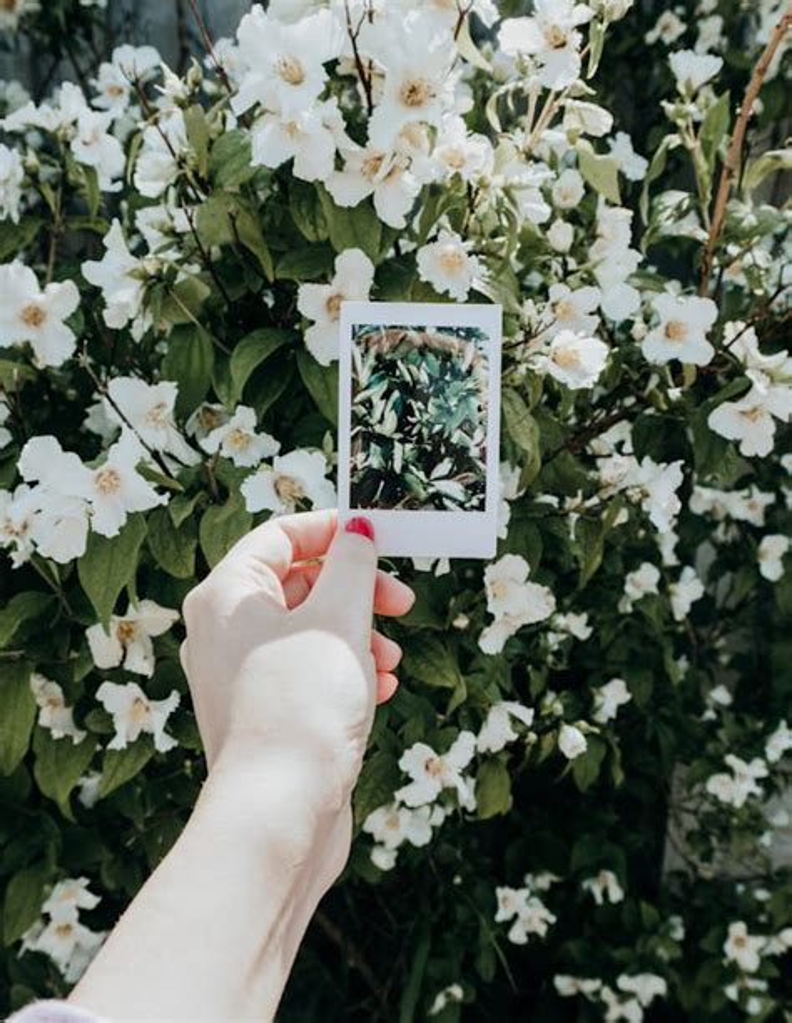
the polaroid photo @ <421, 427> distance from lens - 23.2 inches
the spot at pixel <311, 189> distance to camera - 25.3 inches
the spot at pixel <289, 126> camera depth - 24.3 inches
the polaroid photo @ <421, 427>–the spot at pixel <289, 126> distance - 4.8 inches
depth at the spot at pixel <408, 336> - 23.2 inches
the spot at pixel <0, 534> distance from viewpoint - 25.8 inches
